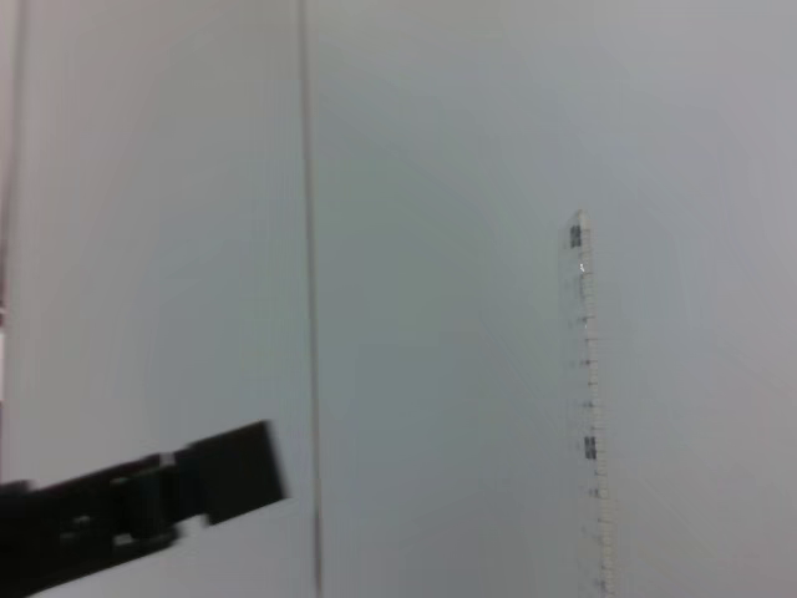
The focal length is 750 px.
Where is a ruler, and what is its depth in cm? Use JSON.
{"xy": [577, 277], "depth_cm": 43.4}
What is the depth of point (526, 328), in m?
0.45
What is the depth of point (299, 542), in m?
0.53
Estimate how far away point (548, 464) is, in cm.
43.1
